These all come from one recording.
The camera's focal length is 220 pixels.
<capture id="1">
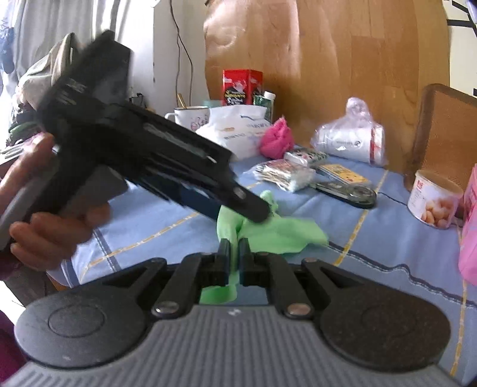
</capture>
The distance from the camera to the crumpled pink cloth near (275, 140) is 37.6 cm.
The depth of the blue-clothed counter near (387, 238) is 19.1 cm.
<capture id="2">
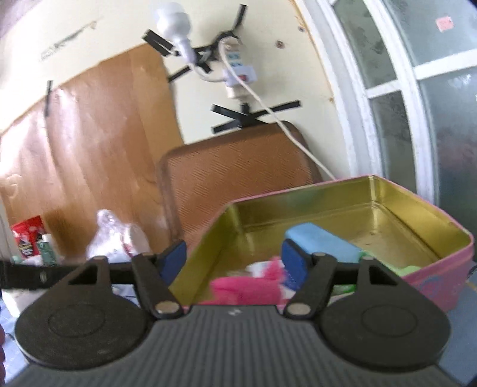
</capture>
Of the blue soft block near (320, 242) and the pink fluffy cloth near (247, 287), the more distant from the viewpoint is the blue soft block.
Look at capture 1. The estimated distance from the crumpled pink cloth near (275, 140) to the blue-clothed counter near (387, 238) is 24.9 cm.
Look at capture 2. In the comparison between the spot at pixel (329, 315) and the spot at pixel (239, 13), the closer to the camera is the spot at pixel (329, 315).
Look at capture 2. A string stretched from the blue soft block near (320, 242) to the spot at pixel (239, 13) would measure 58.8 cm.
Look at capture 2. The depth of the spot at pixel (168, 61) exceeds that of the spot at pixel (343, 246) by 24.8 cm.
